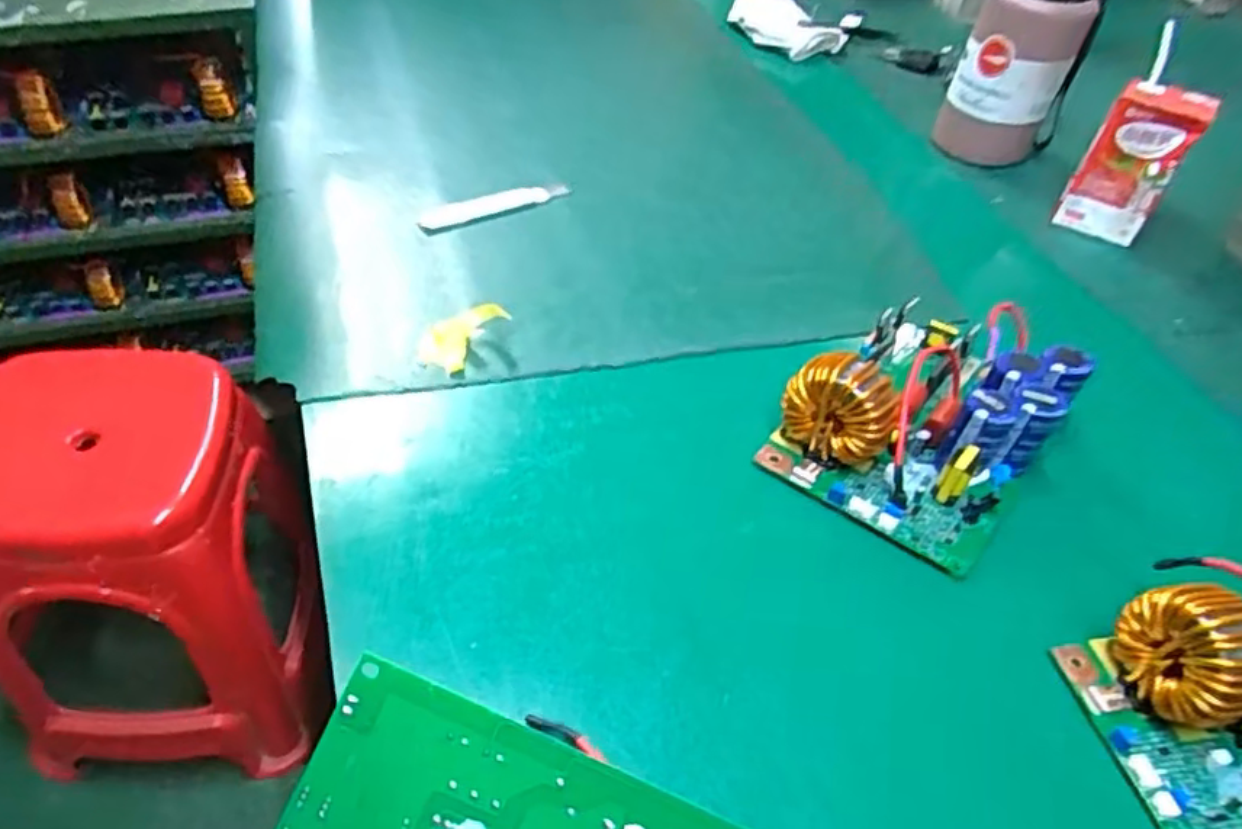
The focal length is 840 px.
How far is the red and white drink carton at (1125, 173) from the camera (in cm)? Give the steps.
Edges: (1179, 87), (1082, 236)
True size ≈ 14.6 cm
Apparent size = √((1179 − 1082)² + (236 − 87)²) = 178 px
Depth = focal length × true size ÷ apparent size = 840 × 14.6 ÷ 178 = 68.9 cm
